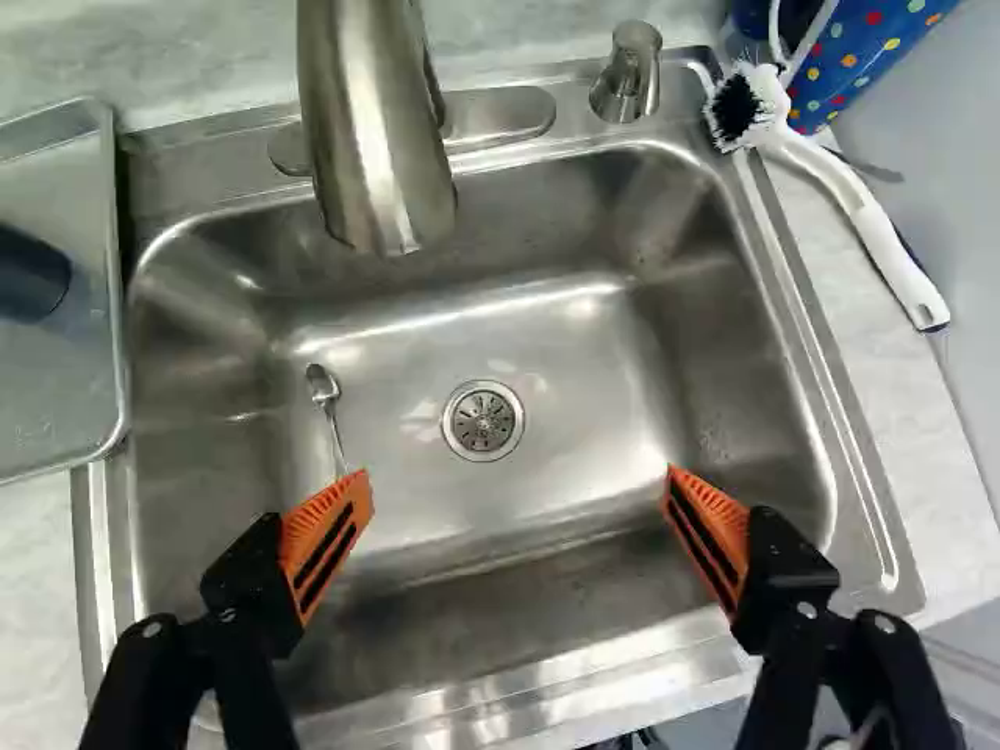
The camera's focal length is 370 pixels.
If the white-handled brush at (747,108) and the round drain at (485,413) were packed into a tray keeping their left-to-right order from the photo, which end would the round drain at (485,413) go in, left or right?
Left
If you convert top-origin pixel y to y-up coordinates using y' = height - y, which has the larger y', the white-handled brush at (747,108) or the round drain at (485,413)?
The white-handled brush
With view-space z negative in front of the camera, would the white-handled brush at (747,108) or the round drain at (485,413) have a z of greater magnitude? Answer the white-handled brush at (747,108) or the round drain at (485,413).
The round drain
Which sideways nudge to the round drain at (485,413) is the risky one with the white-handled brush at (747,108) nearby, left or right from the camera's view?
Right
